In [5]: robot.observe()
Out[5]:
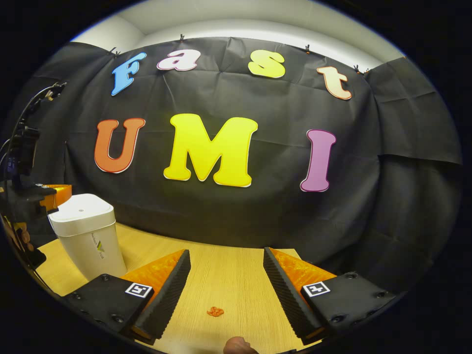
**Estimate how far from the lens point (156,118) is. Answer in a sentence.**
The camera is 23.9 inches from point (156,118).

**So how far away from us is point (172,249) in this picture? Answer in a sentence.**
That's 22.7 inches.

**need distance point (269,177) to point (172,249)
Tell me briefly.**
Estimated: 21.6 inches.

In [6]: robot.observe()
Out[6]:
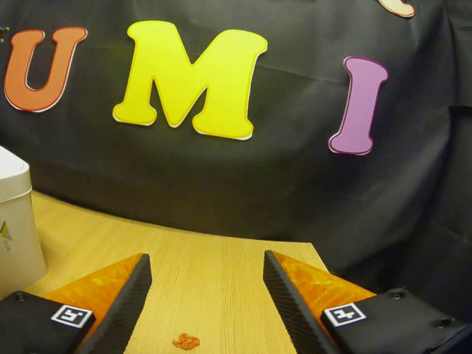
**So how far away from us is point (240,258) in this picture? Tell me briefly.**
Close to 25.4 inches.

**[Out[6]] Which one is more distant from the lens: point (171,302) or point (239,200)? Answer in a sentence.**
Point (239,200) is farther.

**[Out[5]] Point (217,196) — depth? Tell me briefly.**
Approximately 24.7 inches.

